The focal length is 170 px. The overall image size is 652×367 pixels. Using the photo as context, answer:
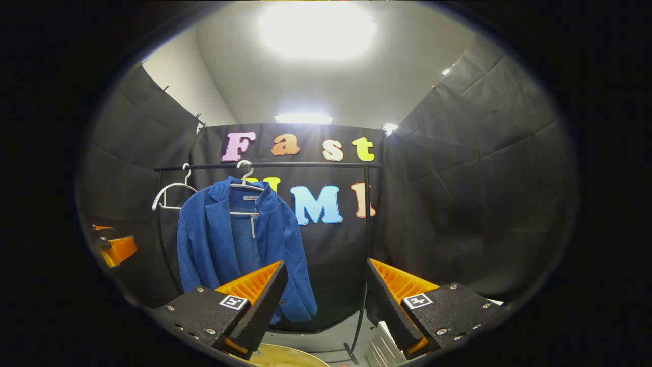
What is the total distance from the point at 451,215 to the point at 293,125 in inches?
54.73

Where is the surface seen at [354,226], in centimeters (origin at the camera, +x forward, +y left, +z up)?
(106.9, -18.5, -30.0)

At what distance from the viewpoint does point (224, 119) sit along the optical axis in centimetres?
229.4

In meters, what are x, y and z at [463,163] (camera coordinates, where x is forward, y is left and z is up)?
(0.496, -0.557, 0.112)

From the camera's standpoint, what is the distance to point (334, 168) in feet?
4.009

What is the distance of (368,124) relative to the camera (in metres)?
3.126

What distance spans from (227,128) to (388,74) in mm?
2214

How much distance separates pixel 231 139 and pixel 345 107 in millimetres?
2148

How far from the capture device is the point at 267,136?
4.082 ft

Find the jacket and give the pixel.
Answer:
(224,244)

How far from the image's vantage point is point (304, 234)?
98.2 cm

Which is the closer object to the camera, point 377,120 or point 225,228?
point 225,228

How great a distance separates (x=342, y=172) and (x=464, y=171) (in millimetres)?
855

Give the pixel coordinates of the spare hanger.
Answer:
(170, 196)

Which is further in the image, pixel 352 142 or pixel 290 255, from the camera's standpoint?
pixel 352 142

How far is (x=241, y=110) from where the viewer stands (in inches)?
91.16

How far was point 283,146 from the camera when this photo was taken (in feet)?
4.084

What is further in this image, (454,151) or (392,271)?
(454,151)

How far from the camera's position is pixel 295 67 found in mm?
1568

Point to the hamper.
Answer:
(285, 356)
